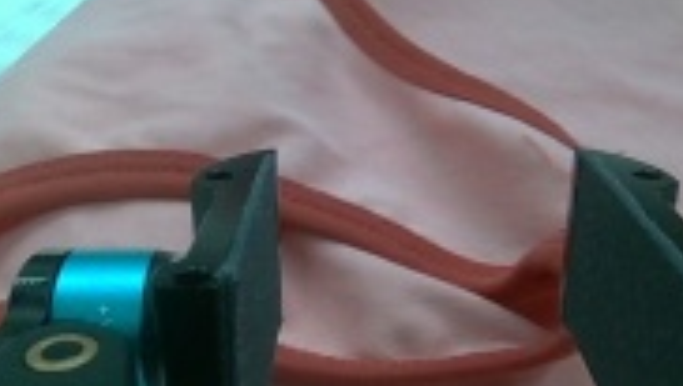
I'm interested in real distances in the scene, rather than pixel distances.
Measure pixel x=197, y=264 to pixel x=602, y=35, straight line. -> 17.5 cm
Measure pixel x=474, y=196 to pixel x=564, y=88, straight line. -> 5.1 cm
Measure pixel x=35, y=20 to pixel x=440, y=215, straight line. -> 12.2 cm
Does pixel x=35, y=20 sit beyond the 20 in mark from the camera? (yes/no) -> No
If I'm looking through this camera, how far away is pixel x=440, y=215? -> 17.6 cm
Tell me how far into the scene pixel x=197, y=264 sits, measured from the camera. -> 8.2 cm
